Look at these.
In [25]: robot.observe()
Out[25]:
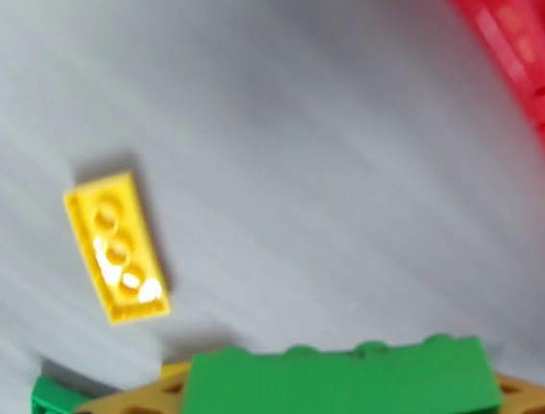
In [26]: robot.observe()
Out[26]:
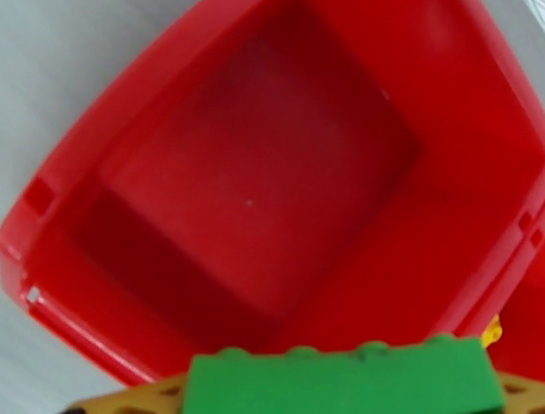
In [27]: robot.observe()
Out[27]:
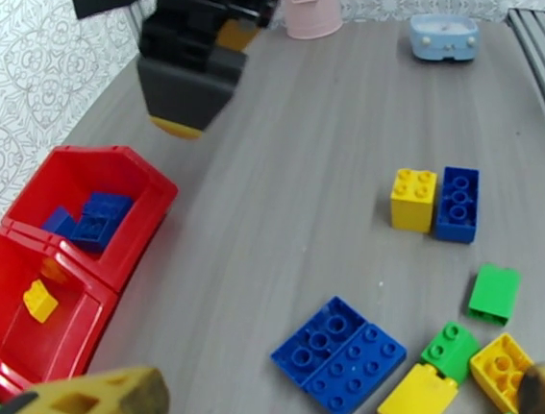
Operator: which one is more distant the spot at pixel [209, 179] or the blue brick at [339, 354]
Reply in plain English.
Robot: I think the spot at pixel [209, 179].
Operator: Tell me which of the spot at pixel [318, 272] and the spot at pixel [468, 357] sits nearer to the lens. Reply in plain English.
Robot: The spot at pixel [468, 357] is in front.
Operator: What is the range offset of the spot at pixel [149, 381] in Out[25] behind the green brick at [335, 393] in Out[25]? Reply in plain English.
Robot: By about 0.131 meters.
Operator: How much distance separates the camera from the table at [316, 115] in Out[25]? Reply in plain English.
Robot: Maybe 0.173 meters.
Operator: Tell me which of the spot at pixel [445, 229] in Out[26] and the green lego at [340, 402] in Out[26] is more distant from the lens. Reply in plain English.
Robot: The spot at pixel [445, 229] in Out[26], it's more distant.
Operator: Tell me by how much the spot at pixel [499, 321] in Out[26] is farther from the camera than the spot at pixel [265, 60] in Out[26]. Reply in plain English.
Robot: The gap is 0.056 meters.
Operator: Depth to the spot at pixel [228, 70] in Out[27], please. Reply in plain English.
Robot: The spot at pixel [228, 70] in Out[27] sits about 0.206 meters away.
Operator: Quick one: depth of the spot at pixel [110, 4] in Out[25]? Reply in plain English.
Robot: Roughly 0.144 meters.
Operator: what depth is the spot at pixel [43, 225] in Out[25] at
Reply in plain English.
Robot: Estimated at 0.167 meters.
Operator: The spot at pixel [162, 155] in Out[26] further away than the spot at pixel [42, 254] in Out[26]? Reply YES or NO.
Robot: YES
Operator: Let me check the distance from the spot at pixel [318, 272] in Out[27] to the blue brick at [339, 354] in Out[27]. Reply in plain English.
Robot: roughly 0.082 meters
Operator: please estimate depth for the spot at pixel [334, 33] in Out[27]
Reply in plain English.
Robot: It's 0.580 meters away.
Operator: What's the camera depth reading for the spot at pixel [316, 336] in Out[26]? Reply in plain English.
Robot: Maybe 0.156 meters.
